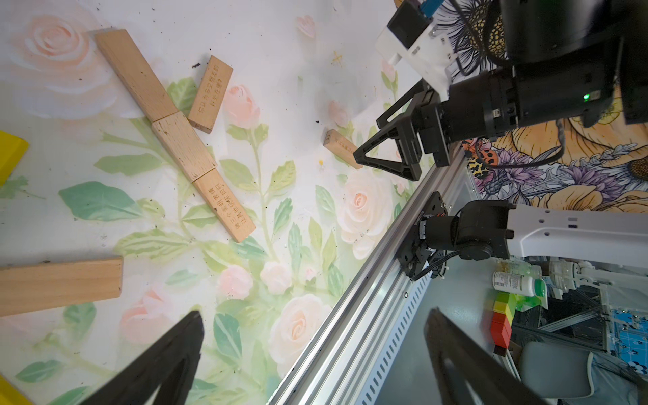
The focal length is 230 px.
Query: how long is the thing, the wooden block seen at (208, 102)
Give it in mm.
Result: ~78 mm
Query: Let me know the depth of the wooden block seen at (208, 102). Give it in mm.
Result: ~238 mm
